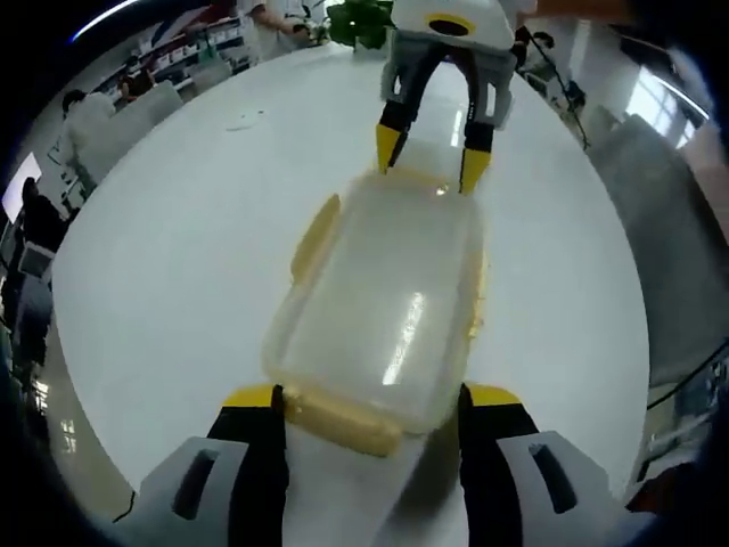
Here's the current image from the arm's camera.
Q: In this image, which is closer: the surface at <311, 450> or the surface at <387, 204>?
A: the surface at <311, 450>
Q: How much distance separates the camera from the surface at <442, 288>? (Unit: cm) No need to be exact.
A: approximately 15 cm
Q: The surface at <185, 184> or the surface at <398, 271>, which one's closer?
A: the surface at <398, 271>
Q: The surface at <185, 184> to the surface at <294, 413>, how far? (Unit: cm) No need to be exact.
A: approximately 30 cm
Q: Next, the distance between the surface at <442, 288> and the surface at <304, 325>. (Unit: cm) No need to be exact.
A: approximately 9 cm
Q: I'd like the distance from the camera to the surface at <294, 413>. (Unit: cm) No need to be exact.
A: approximately 10 cm
Q: Based on this photo, what's the distance between the surface at <398, 271> and the surface at <387, 204>? (Unit: cm) No need to be exact.
A: approximately 6 cm
Q: Tell me the distance from the camera to the surface at <304, 325>. (Unit: cm) No need to be exact.
A: approximately 14 cm
